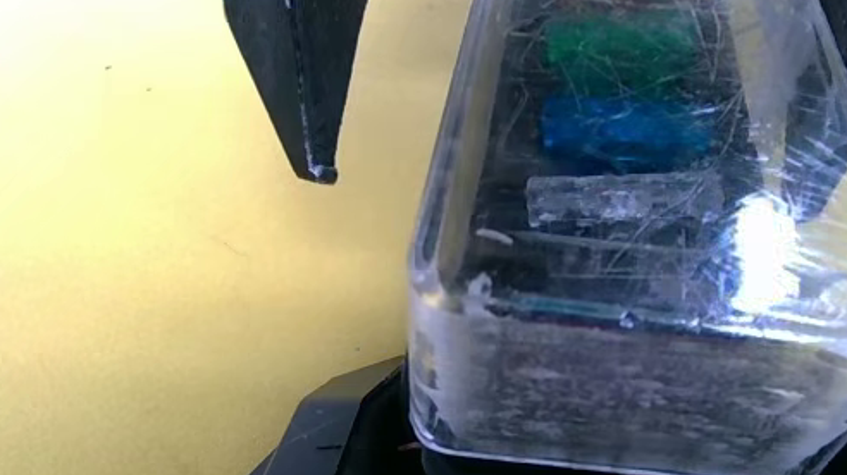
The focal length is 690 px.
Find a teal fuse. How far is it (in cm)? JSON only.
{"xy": [612, 135], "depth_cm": 6.8}
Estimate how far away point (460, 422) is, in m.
0.061
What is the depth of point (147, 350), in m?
0.104
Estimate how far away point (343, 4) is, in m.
0.087
